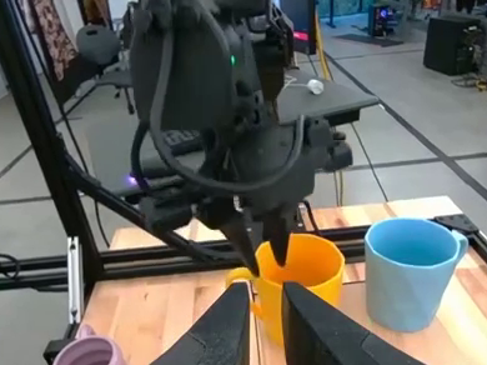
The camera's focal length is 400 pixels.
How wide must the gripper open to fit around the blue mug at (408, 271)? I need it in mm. 86 mm
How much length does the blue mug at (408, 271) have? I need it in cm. 12.1 cm
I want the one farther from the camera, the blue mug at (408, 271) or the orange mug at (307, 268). the orange mug
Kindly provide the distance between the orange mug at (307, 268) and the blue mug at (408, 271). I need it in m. 0.105 m
